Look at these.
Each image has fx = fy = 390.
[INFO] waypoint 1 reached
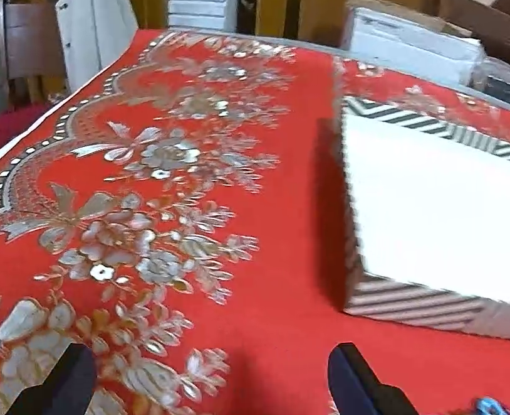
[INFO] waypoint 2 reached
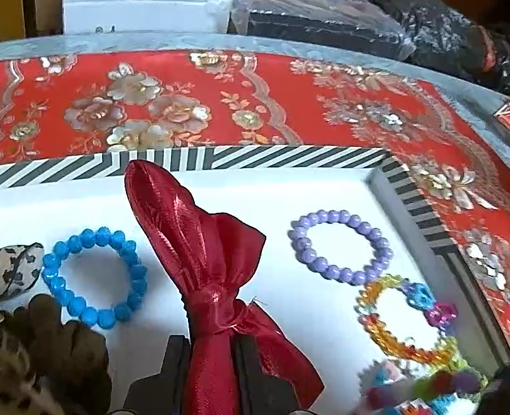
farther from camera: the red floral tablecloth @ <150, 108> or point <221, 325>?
the red floral tablecloth @ <150, 108>

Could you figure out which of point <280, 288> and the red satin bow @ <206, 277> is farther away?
point <280, 288>

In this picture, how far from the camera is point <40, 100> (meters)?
0.316 meters

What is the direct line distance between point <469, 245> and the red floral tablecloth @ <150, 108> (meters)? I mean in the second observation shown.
0.312 meters

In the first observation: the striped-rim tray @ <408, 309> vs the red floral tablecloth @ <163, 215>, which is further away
the red floral tablecloth

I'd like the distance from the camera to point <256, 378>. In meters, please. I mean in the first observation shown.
0.178 meters

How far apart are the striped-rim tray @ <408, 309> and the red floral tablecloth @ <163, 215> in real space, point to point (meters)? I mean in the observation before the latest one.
0.169 meters

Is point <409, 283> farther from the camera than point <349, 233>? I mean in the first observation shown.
no

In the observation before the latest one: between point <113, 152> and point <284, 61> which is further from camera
point <284, 61>

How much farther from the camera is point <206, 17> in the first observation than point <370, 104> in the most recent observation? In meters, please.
0.629 meters

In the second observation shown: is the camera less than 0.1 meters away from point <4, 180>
no

